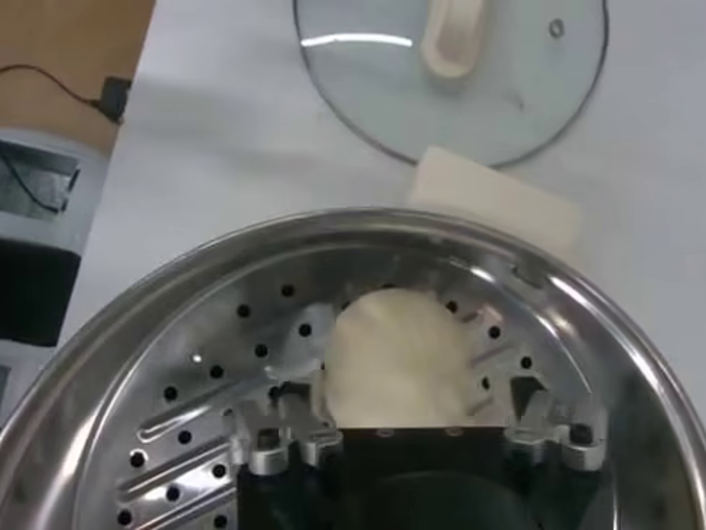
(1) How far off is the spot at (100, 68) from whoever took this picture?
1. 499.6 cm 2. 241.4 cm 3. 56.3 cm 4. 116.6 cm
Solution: 4
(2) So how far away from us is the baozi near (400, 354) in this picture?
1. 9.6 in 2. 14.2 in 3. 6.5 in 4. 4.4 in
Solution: 1
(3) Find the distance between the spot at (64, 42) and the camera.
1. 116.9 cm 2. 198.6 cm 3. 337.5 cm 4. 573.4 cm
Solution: 1
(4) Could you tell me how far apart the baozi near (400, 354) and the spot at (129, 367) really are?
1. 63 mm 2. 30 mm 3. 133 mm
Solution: 3
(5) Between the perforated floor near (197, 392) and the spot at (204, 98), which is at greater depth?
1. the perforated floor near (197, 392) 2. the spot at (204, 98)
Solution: 2
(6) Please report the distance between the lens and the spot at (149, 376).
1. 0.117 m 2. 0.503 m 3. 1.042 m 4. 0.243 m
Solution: 4
